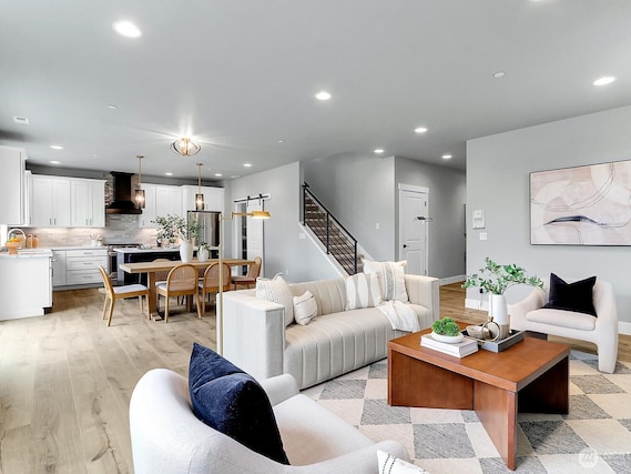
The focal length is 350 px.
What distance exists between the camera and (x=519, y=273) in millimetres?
2454

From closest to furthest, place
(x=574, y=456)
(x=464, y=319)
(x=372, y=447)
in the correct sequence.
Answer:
(x=372, y=447), (x=574, y=456), (x=464, y=319)

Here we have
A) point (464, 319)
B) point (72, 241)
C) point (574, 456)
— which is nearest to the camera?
point (574, 456)

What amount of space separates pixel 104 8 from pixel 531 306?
4370 millimetres

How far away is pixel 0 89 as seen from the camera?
11.8 ft

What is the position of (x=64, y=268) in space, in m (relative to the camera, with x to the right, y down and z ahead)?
(-5.30, 0.66, 7.66)

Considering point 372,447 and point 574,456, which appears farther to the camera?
point 574,456

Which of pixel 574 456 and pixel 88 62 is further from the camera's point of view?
pixel 88 62

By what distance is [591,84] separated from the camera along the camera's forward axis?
3406 millimetres

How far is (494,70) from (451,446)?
3.01 m

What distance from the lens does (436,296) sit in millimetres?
3701

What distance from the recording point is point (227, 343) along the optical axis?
3.10m

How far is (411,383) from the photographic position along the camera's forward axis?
2.48 m

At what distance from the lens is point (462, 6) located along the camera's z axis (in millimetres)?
2233

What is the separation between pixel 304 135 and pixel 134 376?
3.78 metres

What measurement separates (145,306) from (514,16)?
5678 mm

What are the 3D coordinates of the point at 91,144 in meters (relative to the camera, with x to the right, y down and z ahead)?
(-3.65, -1.50, 5.90)

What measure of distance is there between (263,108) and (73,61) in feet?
5.92

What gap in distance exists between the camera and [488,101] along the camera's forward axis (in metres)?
3.85

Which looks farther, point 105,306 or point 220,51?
point 105,306

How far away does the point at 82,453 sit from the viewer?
6.69 ft

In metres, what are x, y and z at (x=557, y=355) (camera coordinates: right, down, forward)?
(1.54, 0.75, 2.21)

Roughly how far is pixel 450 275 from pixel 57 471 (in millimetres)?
7808
